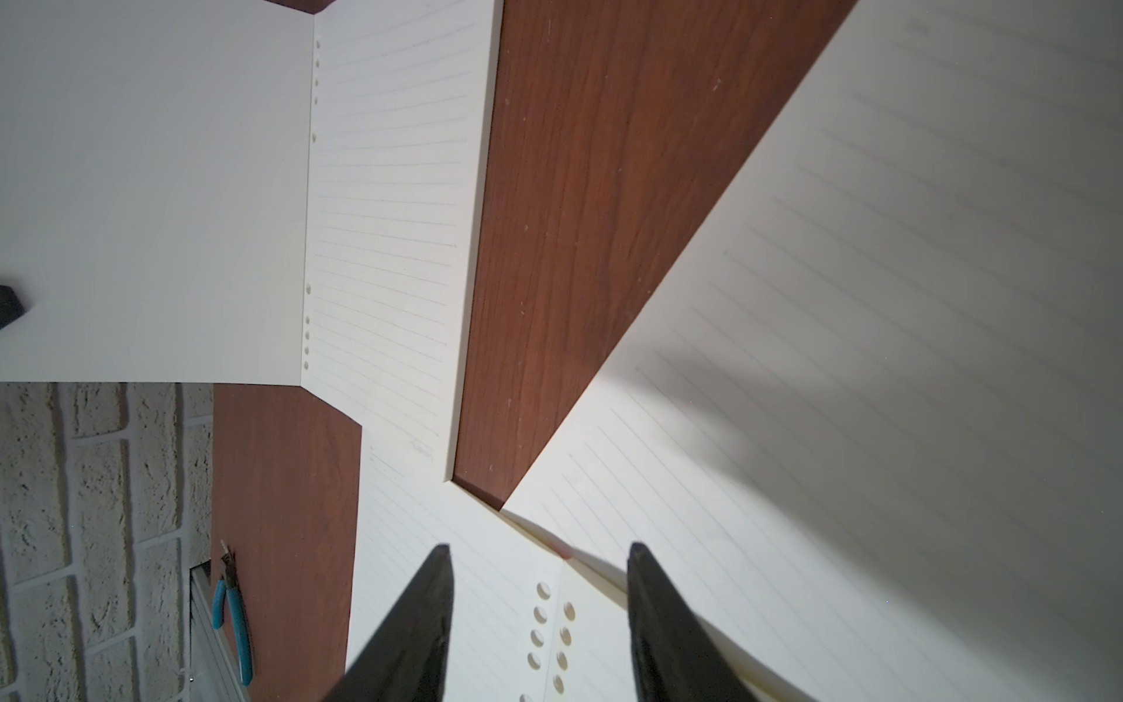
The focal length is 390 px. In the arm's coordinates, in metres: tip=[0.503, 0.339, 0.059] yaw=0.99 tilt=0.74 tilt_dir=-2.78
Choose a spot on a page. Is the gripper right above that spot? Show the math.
Page: pixel (844, 422)
Going straight down, the gripper lands at: (625, 510)
Error right in the picture: about 0.055 m
Error up in the picture: about 0.035 m
Picture right, in the arm's axes = (cos(yaw), sin(yaw)) = (cos(0.99), sin(0.99)) = (0.549, 0.836)
Picture up, in the arm's axes = (-sin(yaw), cos(yaw)) = (-0.836, 0.549)
Move = error right * picture right + error up * picture up = 0.055 * (0.549, 0.836) + 0.035 * (-0.836, 0.549) = (0.001, 0.065) m
New position = tip + move = (0.503, 0.339) + (0.001, 0.065) = (0.504, 0.404) m
Length of the move = sqrt(0.001^2 + 0.065^2) = 0.065 m
Lined up (within 0.02 m)? 0.065 >= 0.02, so no
